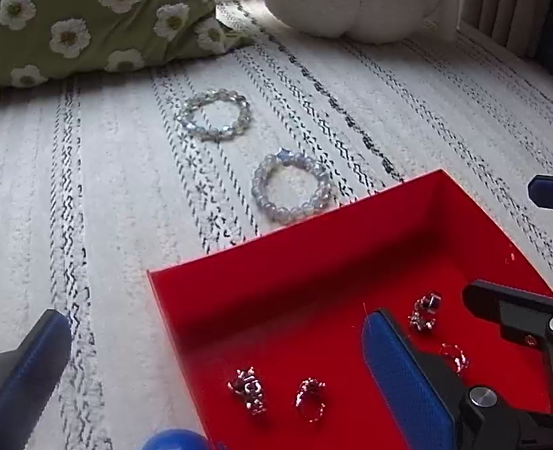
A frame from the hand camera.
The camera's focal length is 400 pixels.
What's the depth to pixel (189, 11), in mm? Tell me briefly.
The camera is separated from pixel (189, 11) by 408 mm.
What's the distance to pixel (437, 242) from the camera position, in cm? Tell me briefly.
The z-distance from the camera to pixel (437, 242) is 28.2 cm.
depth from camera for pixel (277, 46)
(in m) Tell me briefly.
Pixel (277, 46) is at a depth of 0.482 m.
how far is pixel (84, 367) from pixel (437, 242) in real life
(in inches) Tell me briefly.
Measured in 3D, the distance from pixel (437, 242) to pixel (84, 367) is 9.9 in.
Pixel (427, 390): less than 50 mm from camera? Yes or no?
no
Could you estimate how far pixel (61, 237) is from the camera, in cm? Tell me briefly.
In this image, the depth of pixel (61, 237) is roughly 26.3 cm.
